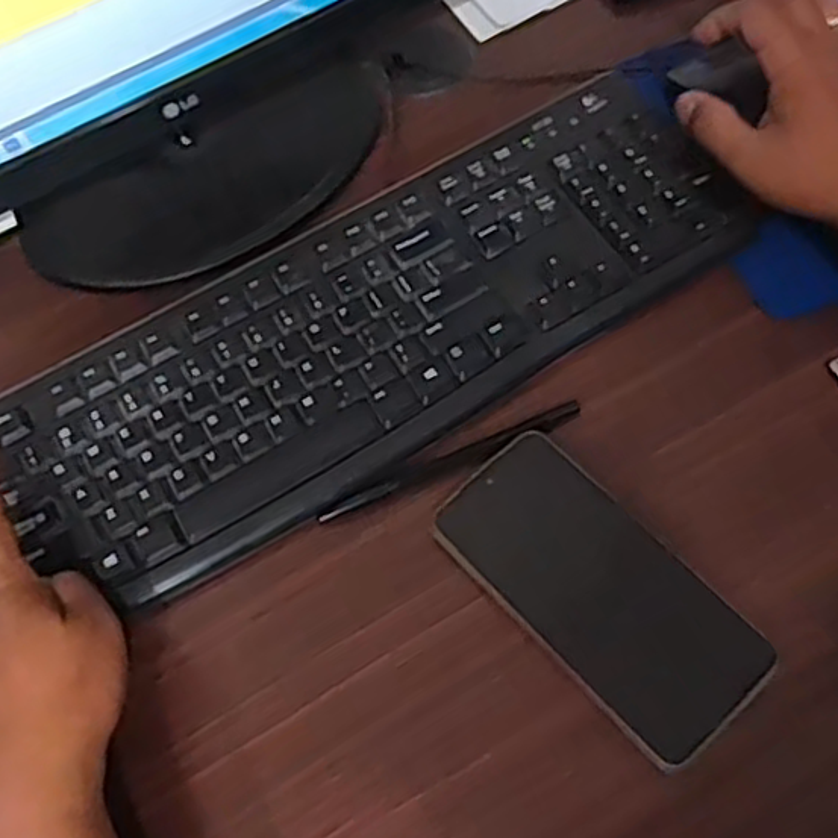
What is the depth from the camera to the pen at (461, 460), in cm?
47.7
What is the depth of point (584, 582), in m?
0.432
